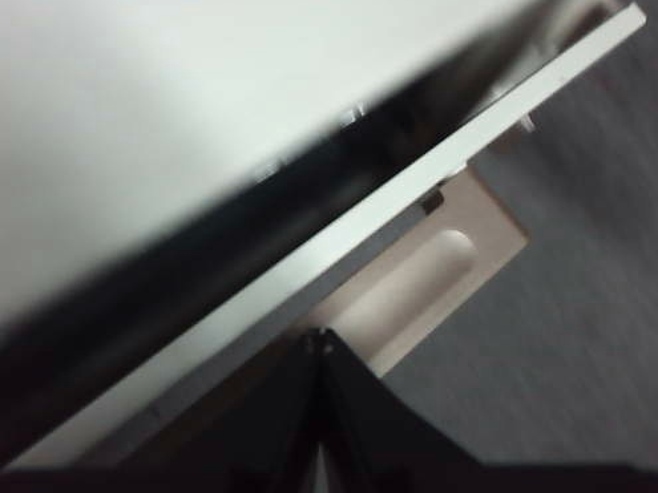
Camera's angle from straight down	23 deg
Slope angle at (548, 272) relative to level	0 deg
